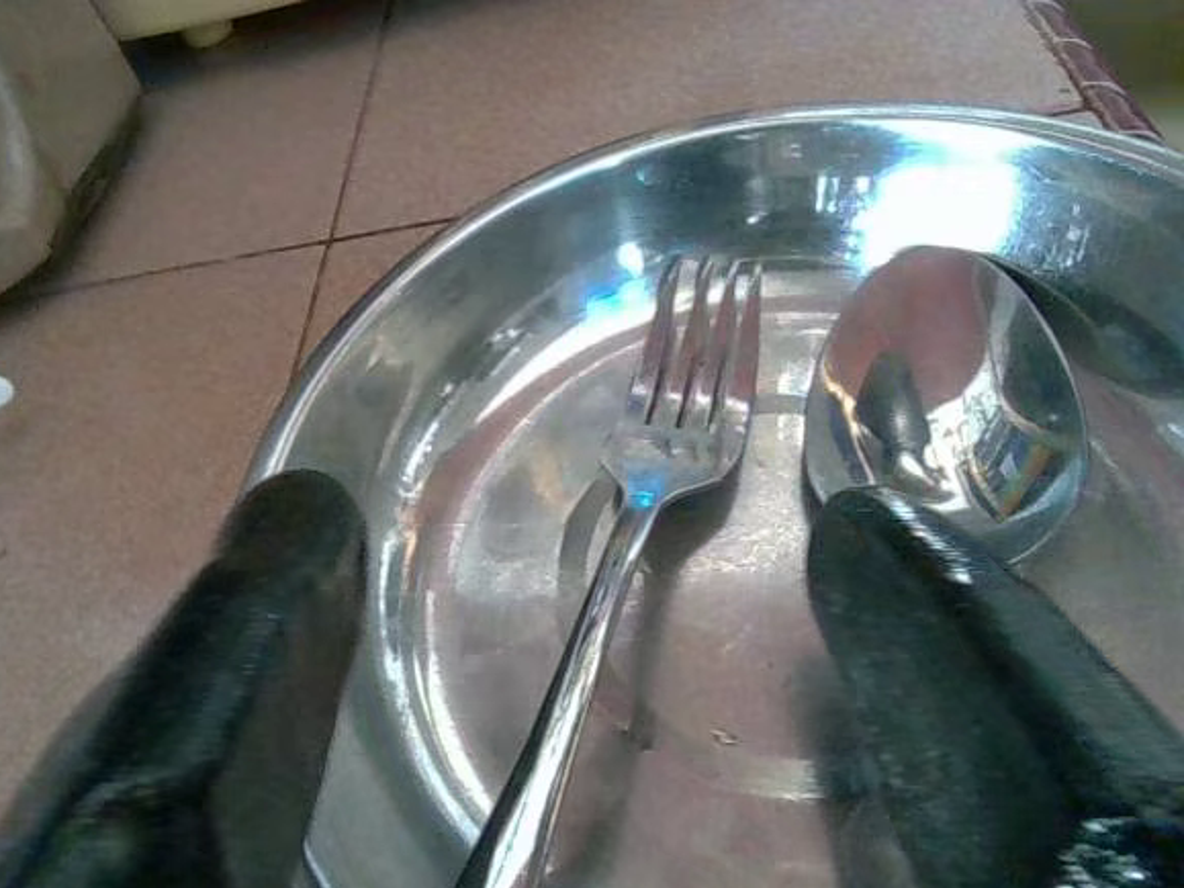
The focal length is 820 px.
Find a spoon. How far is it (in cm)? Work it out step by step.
Location: (941, 400)
Edges: (820, 352), (1087, 439)
Span in the image = sqrt((1087 - 820)^2 + (439 - 352)^2) = 281 px
Physical span: about 4.2 cm
Depth = focal length * physical span / span in the image = 820 * 4.2 / 281 = 12.3 cm
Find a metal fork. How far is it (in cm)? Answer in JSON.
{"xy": [677, 440], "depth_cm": 14.6}
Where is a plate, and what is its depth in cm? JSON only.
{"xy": [463, 393], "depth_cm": 16.3}
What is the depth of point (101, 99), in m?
0.249
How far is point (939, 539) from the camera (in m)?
0.083
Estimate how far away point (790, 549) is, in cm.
13.7
